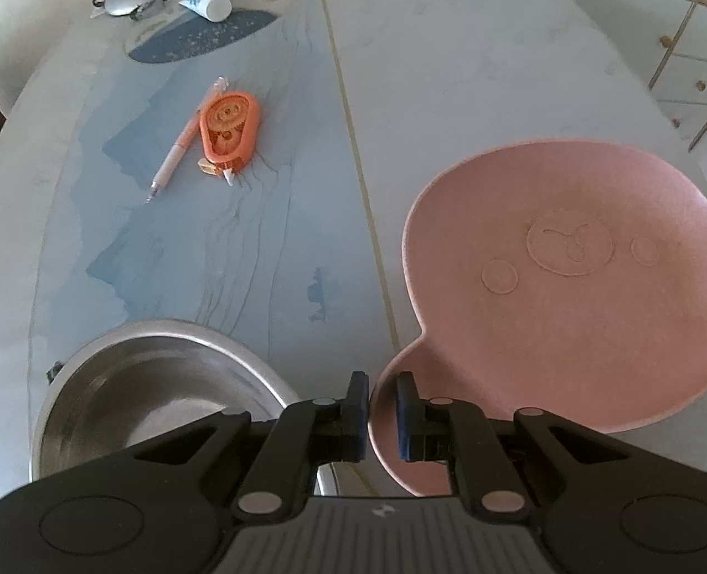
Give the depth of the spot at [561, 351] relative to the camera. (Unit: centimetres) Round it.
About 18 centimetres from the camera.
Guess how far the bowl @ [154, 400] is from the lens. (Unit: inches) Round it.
I'd estimate 9 inches.
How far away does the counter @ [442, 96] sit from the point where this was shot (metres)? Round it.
0.32 metres.
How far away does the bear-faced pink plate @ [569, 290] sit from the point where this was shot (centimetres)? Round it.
Looks like 19 centimetres.
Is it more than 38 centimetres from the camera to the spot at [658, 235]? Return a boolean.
False
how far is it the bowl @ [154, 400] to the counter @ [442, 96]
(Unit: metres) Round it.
Around 0.32 metres, point to point.
